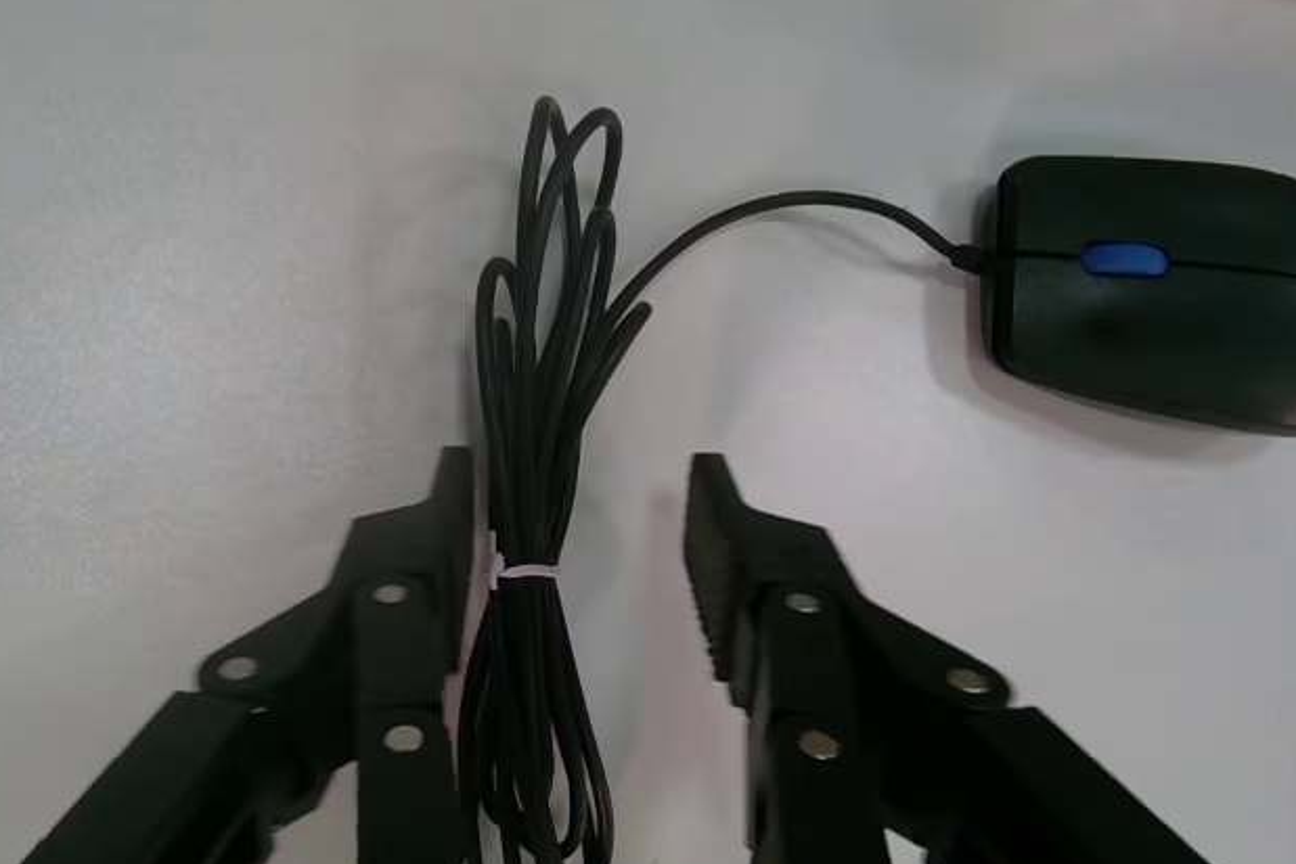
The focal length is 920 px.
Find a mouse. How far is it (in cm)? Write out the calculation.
Location: (1190, 287)
Edge pixels: (1172, 417), (1214, 164)
Span in the image = √((1214 − 1172)² + (417 − 164)²) = 256 px
True span ≈ 5.9 cm
Distance from the camera = focal length × true span ÷ span in the image = 920 × 5.9 ÷ 256 = 21.2 cm
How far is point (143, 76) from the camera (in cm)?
19.1
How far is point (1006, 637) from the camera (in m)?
0.22
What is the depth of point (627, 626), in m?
0.20
